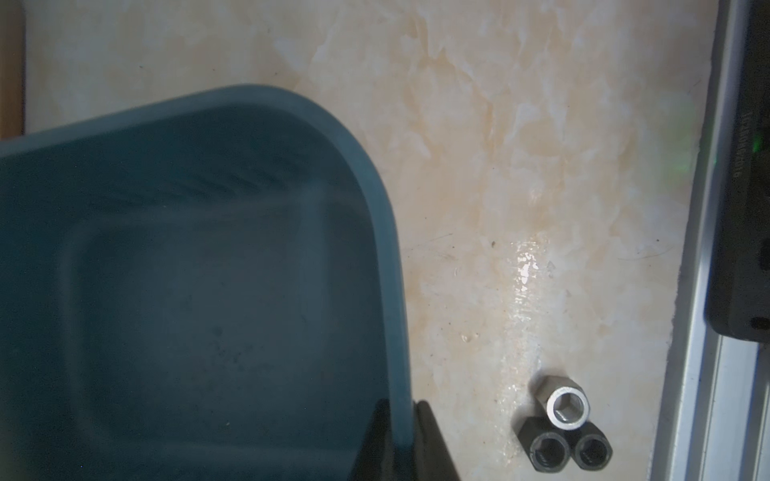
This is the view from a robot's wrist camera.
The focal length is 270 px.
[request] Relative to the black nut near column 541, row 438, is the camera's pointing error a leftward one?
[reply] Yes.
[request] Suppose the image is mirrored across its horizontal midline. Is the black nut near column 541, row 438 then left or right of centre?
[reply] Right.
